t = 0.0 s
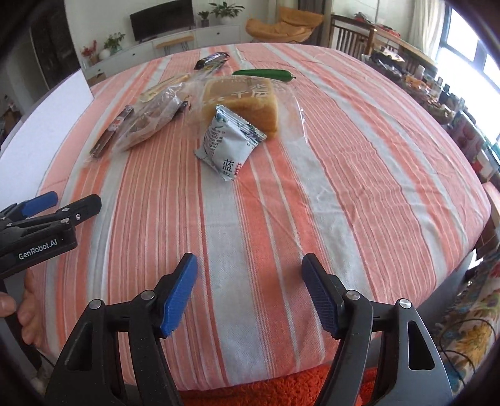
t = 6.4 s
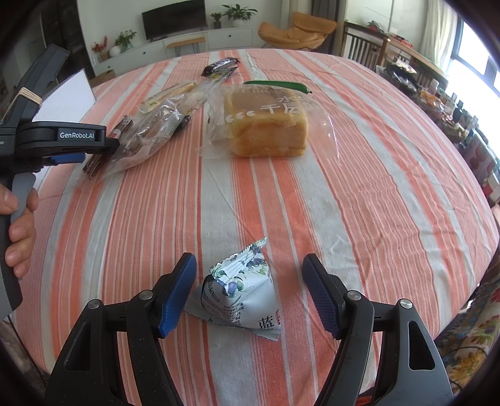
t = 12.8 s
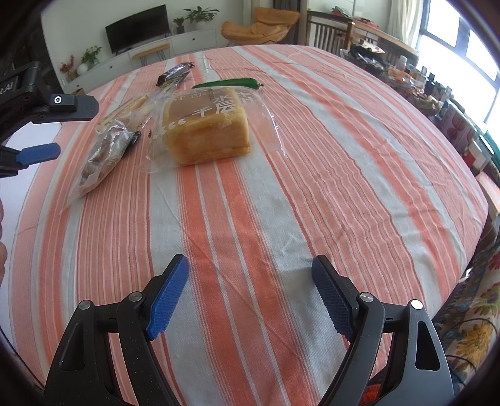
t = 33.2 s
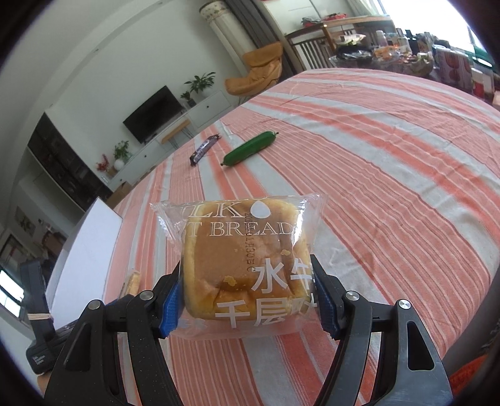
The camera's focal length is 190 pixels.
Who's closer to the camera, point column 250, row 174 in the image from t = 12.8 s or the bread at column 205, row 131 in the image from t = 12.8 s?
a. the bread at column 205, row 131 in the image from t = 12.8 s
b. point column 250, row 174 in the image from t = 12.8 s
a. the bread at column 205, row 131 in the image from t = 12.8 s
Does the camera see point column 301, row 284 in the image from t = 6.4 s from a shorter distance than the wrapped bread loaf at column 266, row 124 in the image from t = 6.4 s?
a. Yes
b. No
a. Yes
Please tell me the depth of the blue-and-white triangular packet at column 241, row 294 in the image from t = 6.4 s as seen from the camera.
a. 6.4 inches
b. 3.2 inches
b. 3.2 inches
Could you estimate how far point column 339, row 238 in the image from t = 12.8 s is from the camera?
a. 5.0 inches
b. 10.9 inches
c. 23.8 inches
a. 5.0 inches
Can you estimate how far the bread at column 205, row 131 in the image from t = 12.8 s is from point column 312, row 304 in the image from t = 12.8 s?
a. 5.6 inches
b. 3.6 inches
a. 5.6 inches
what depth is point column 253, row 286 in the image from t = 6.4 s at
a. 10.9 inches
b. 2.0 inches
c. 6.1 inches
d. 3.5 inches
d. 3.5 inches
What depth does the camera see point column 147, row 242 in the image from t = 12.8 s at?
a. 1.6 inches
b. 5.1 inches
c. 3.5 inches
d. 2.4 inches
b. 5.1 inches
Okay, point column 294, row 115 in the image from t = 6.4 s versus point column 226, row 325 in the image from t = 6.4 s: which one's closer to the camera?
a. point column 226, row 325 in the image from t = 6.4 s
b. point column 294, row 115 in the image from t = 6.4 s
a. point column 226, row 325 in the image from t = 6.4 s
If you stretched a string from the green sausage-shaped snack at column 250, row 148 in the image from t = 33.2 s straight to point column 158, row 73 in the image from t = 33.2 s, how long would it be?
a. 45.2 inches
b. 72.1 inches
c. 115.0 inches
c. 115.0 inches
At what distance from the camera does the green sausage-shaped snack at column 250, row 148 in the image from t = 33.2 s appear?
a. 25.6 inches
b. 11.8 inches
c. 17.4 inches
b. 11.8 inches
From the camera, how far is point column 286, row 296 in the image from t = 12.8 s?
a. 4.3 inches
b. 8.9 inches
a. 4.3 inches
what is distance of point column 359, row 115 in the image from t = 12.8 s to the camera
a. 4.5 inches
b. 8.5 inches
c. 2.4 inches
b. 8.5 inches
